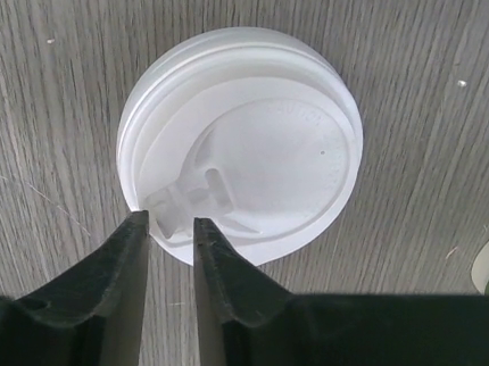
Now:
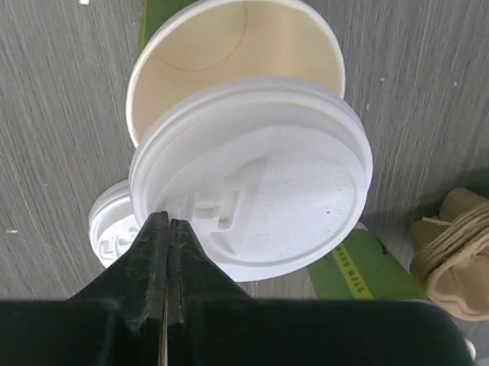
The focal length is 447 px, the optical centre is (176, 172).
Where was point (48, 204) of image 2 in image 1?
[48, 91]
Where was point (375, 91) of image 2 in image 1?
out of view
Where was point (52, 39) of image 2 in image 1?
out of view
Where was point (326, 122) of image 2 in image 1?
moved
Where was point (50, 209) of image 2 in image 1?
[51, 106]
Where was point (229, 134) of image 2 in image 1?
moved
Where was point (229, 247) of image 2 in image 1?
moved
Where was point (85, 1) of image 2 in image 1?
out of view
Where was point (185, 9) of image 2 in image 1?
moved
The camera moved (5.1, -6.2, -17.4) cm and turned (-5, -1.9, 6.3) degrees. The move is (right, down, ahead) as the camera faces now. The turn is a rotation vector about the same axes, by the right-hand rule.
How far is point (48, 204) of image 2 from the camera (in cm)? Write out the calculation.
Same point in image 1: (48, 91)
Lens distortion: small
Corrected for the turn = (48, 91) rotated by (5, 1.9, -6.3) degrees = (51, 65)
Parallax in y = 65 − 204 = -139 px
Pixels from centre = 65 − 172 = -107 px
Depth = (focal length × move down − pixels from centre × move ahead) ÷ parallax = (447 × (-6.2) − (-107) × (-17.4)) ÷ (-139) = (-2771.4 − 1861.8) ÷ (-139) = -4633.2 ÷ (-139) = 33.3 cm
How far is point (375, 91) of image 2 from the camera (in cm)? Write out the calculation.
Same point in image 1: out of view, so can't triangulate
Depth by eye ≈ 31.0 cm
